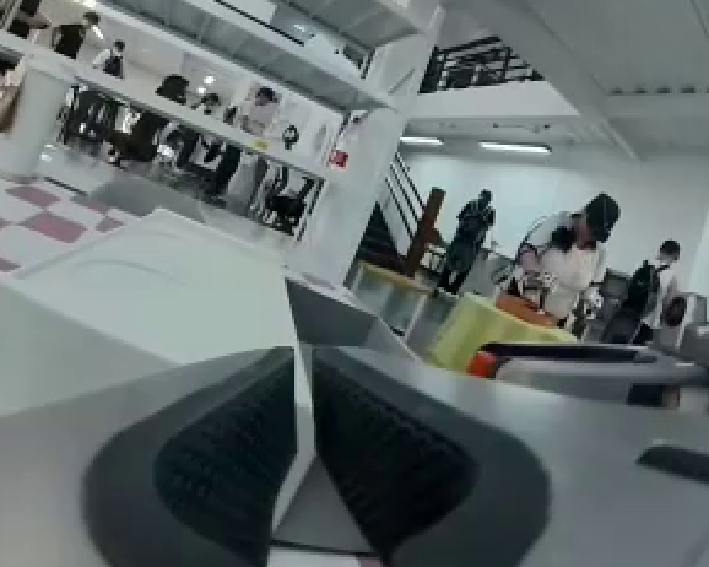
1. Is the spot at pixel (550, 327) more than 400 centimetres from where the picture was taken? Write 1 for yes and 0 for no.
0
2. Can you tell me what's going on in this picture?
It's a tilted view past a gripper's dark ridged jaws into a bright indoor space with white shelving, a checked cloth and several people in the background.
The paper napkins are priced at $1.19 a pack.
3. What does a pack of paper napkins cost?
$1.19
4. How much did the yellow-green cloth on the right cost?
The photo can't tell me that.
